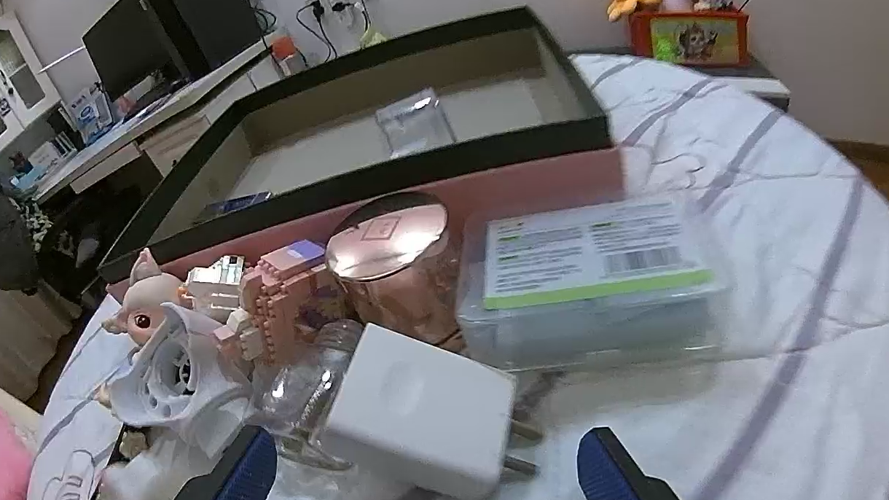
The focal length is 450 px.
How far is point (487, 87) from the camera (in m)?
0.32
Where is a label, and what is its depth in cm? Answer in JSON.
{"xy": [621, 248], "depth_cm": 13.2}
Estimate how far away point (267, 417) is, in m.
0.16
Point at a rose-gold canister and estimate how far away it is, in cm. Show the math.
Location: (394, 258)
Edges: (327, 266), (457, 269)
Span in the image = √((457 - 327)² + (269 - 266)²) = 130 px
True span ≈ 4.4 cm
Depth = focal length · true span / span in the image = 450 · 4.4 / 130 = 15.2 cm
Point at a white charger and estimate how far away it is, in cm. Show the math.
Location: (418, 412)
Edges: (340, 385), (506, 446)
Span in the image = √((506 - 340)² + (446 - 385)²) = 177 px
True span ≈ 4.8 cm
Depth = focal length · true span / span in the image = 450 · 4.8 / 177 = 12.2 cm
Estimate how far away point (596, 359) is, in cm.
14.0
